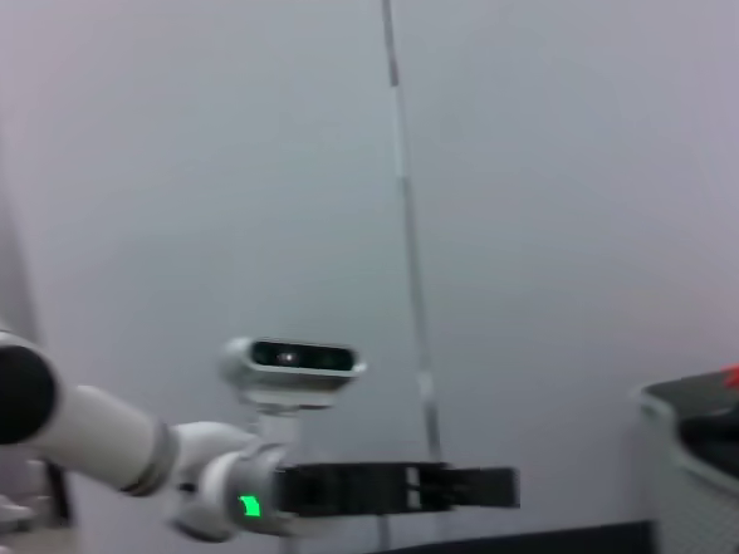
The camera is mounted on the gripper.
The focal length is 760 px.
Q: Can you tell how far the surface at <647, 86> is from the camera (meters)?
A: approximately 0.779 m
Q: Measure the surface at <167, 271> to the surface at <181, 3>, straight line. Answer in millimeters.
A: approximately 265 mm
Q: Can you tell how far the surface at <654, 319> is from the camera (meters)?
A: approximately 0.797 m
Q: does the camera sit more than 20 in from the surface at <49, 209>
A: yes
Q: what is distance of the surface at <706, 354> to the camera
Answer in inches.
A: approximately 31.6 in
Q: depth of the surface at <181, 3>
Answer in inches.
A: approximately 29.8 in
